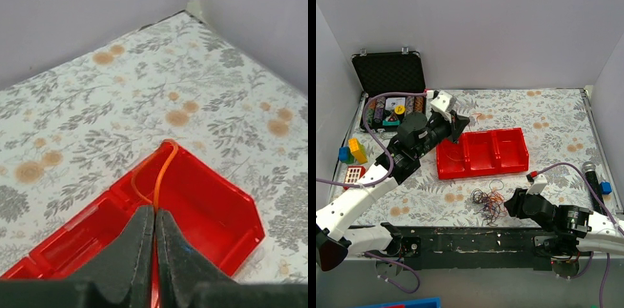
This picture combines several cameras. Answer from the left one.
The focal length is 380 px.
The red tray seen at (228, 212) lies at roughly 50.9 cm from the camera.
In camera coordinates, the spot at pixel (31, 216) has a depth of 51.3 cm.
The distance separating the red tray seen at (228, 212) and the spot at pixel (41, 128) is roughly 32.6 cm.
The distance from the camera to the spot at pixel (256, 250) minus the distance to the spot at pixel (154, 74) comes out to -20.9 cm.
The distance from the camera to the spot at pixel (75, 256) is 46.8 cm.
